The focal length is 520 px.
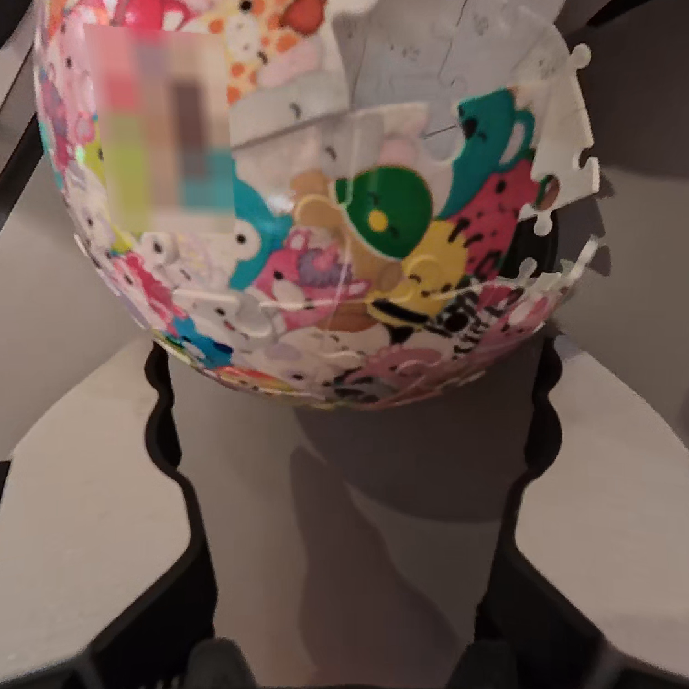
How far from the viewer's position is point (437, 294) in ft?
0.263

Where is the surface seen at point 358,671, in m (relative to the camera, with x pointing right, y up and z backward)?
(0.005, -0.113, -0.172)

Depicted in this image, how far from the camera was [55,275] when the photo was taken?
264mm

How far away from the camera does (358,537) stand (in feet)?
0.592

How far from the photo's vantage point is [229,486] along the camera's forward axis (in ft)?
0.671

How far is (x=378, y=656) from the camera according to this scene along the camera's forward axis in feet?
0.558

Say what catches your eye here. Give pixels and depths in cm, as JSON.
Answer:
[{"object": "half-built puzzle ball", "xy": [308, 153], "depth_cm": 6.9}]

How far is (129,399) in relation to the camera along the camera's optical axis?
0.100 m

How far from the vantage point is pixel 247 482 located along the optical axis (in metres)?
0.202

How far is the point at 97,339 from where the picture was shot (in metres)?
0.246
